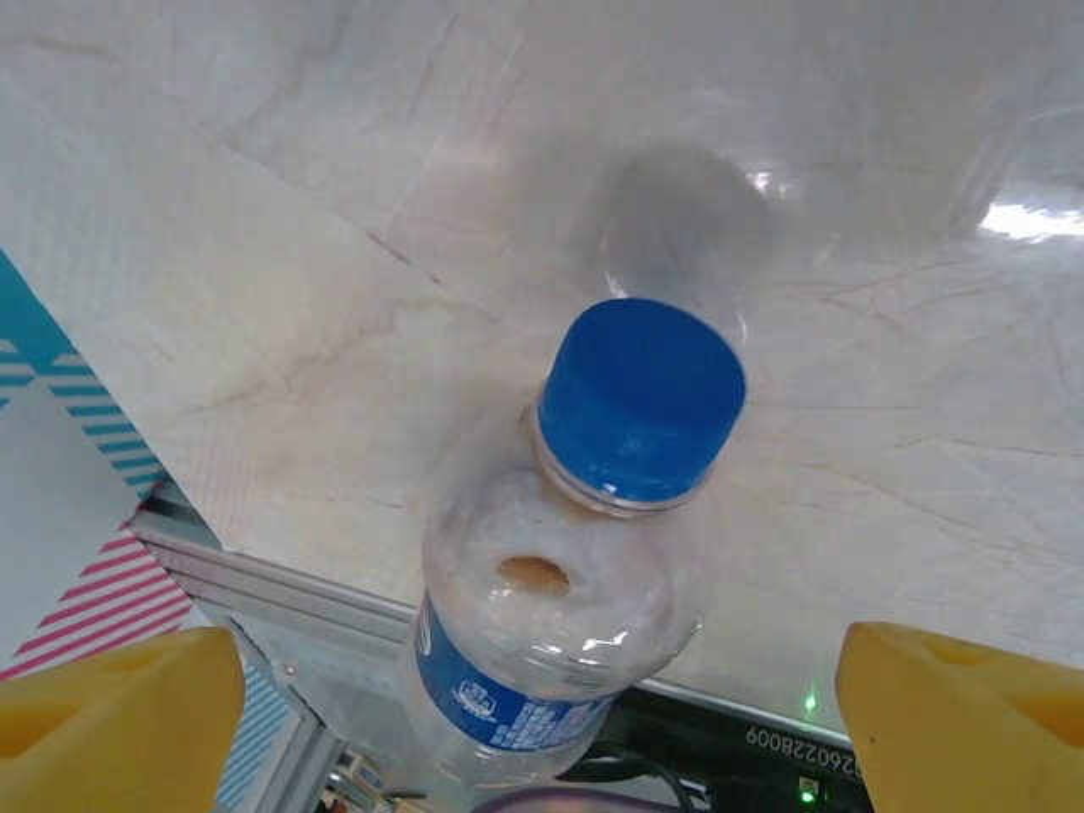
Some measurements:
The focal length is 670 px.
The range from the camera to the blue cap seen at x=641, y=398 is 10 centimeters.
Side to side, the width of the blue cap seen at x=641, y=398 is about 3 centimeters.
